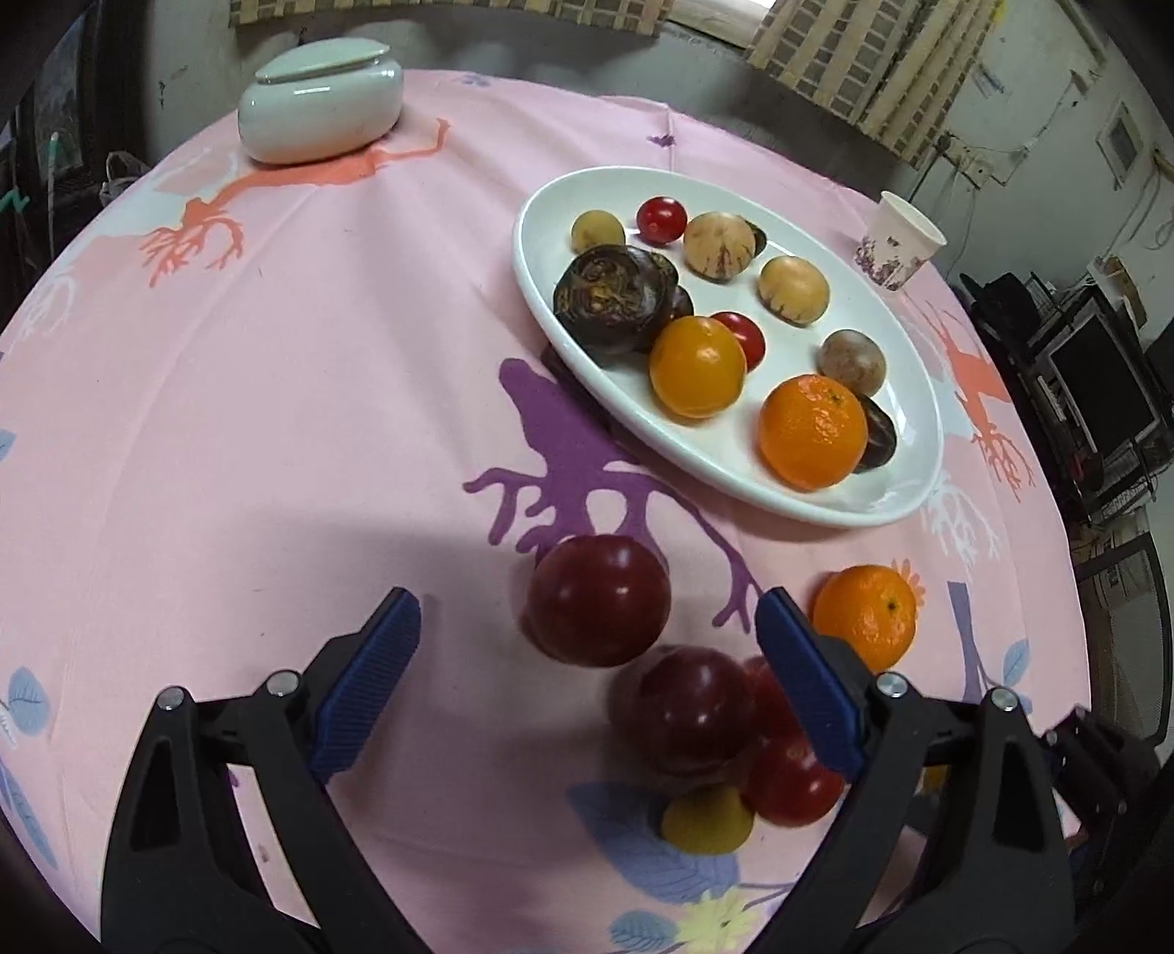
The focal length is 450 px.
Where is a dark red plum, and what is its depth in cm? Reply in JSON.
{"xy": [599, 601], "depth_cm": 10.8}
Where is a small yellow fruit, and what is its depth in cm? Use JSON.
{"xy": [709, 819], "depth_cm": 9.6}
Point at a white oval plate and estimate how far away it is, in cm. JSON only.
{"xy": [910, 409], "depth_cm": 21.6}
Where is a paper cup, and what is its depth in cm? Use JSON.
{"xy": [899, 239], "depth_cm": 27.3}
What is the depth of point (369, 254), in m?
0.186
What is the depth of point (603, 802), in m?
0.109
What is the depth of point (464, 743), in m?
0.109
